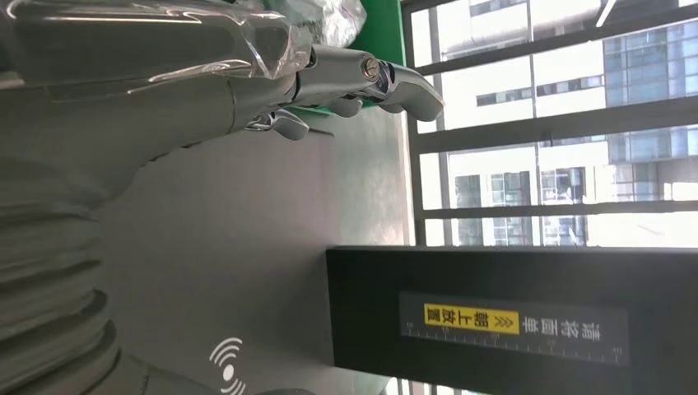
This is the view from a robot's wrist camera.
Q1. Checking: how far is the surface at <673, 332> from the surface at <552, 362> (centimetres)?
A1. 8.8 centimetres.

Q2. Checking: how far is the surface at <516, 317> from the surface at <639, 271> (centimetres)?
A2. 9.9 centimetres.

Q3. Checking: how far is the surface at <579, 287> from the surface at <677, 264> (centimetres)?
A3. 6.5 centimetres.

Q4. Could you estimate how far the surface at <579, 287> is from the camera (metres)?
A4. 0.288 metres.

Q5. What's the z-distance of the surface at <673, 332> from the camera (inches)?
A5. 10.3 inches.

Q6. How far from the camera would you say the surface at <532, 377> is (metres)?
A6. 0.306 metres.

